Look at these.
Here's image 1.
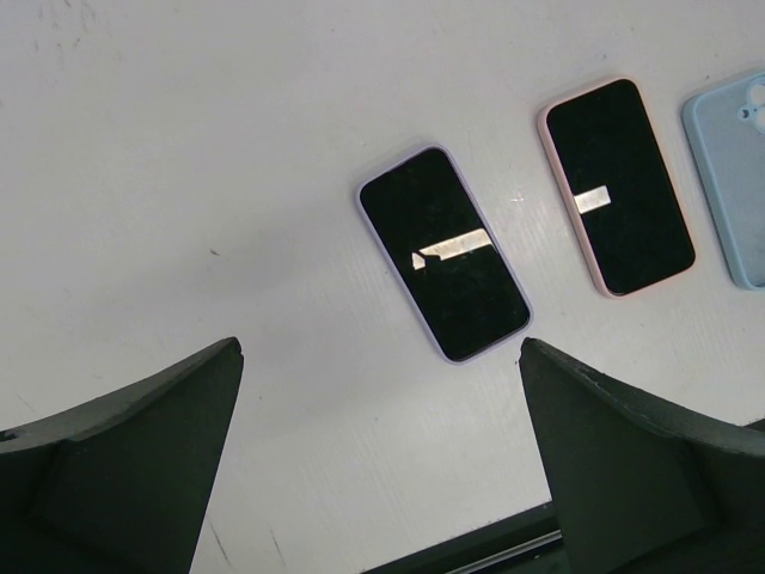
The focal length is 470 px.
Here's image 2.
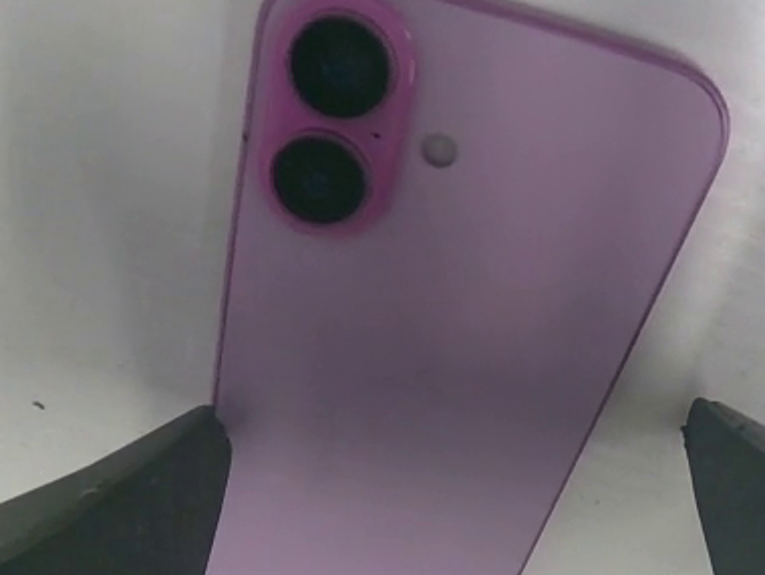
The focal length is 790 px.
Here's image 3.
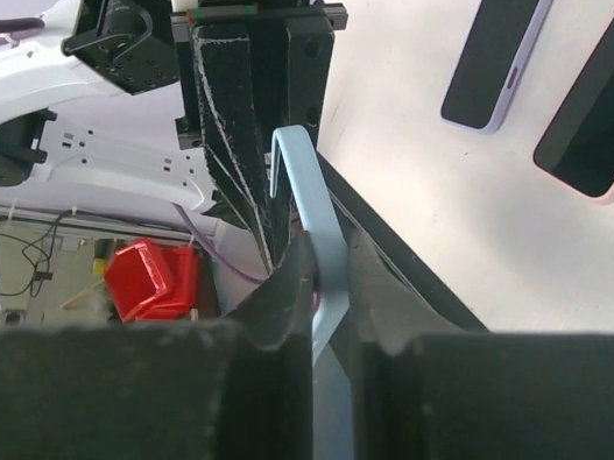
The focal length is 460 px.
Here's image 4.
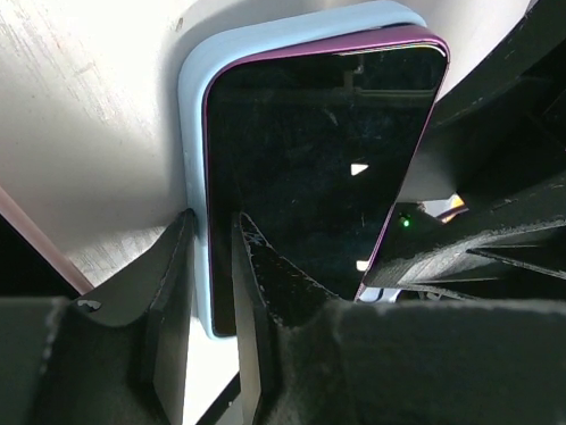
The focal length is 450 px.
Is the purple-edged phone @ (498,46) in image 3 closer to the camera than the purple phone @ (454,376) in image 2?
No

